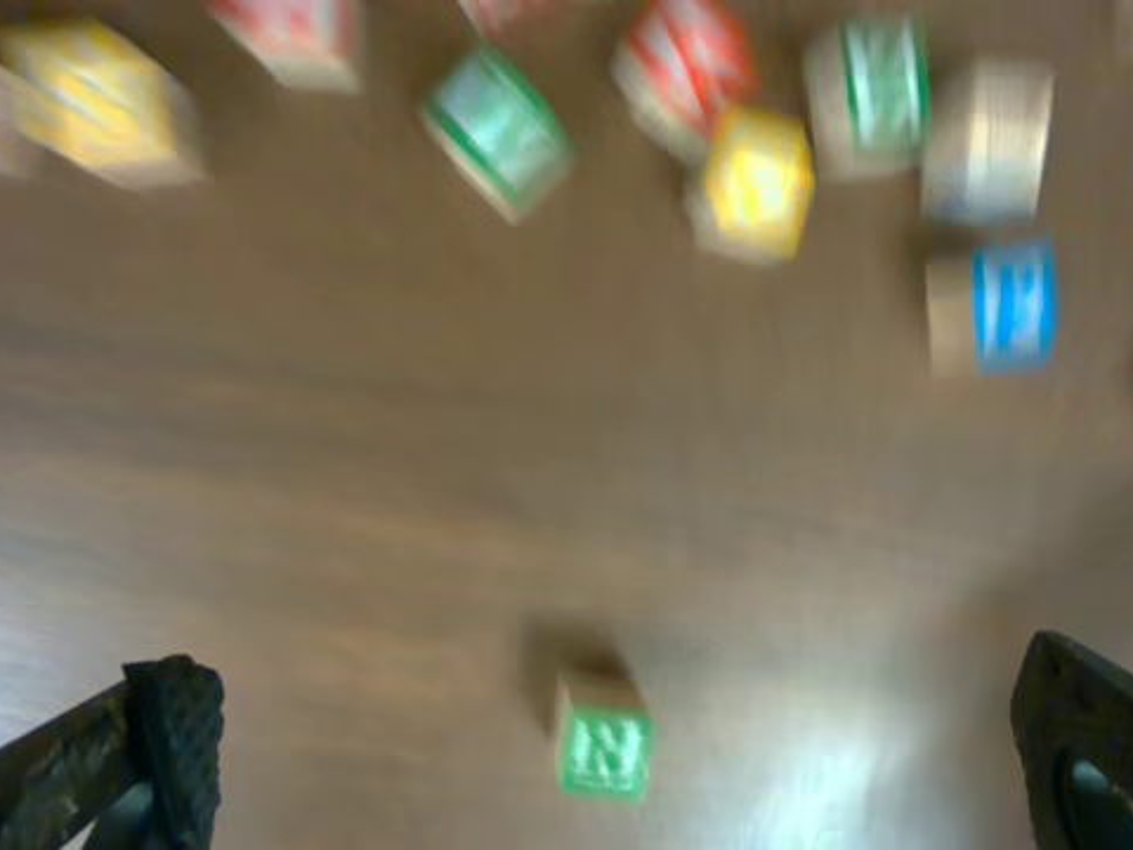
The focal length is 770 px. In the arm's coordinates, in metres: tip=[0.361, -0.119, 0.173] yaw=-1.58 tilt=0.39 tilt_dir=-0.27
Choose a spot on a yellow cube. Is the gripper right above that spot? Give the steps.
Yellow cube: pixel (751, 197)
Where the gripper would land: (534, 481)
Error right in the image: about 0.073 m
Error up in the image: about 0.100 m
Image right, in the arm's axes = (cos(yaw), sin(yaw)) = (cos(-1.58), sin(-1.58)) = (-0.009, -1.000)
Image up, in the arm's axes = (-sin(yaw), cos(yaw)) = (1.000, -0.009)
Move = error right * image right + error up * image up = 0.073 * (-0.009, -1.000) + 0.100 * (1.000, -0.009) = (0.099, -0.074) m
Goal = tip + move = (0.361, -0.119) + (0.099, -0.074) = (0.460, -0.193) m
Length of the move = sqrt(0.099^2 + (-0.074)^2) = 0.124 m
Lined up (within 0.02 m)? 0.124 >= 0.02, so no
